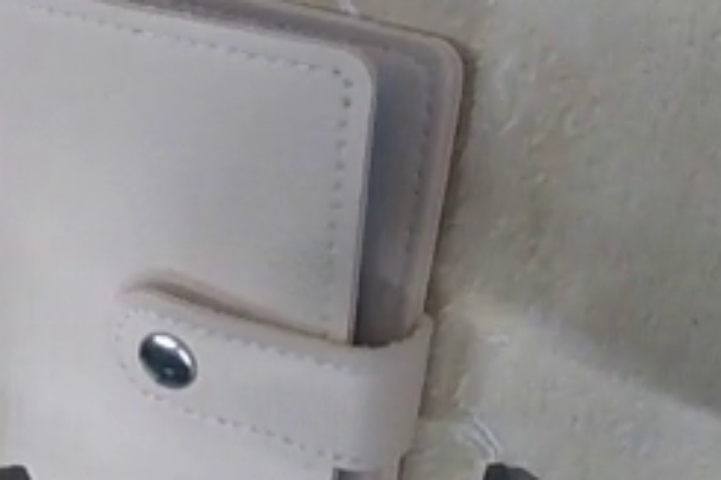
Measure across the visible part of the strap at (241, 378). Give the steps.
Real size ≈ 4.7 cm
Edges: (120, 367), (419, 396)
Apparent size = √((419 - 120)² + (396 - 367)²) = 300 px
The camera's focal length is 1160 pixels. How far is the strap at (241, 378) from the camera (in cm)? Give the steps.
Depth = focal length · real size / apparent size = 1160 · 4.7 / 300 = 18.2 cm
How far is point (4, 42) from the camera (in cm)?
17.3
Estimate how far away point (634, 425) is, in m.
0.168
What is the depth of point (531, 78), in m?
0.154
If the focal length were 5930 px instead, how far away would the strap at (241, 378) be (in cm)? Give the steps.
Depth = focal length · real size / apparent size = 5930 · 4.7 / 300 = 92.9 cm
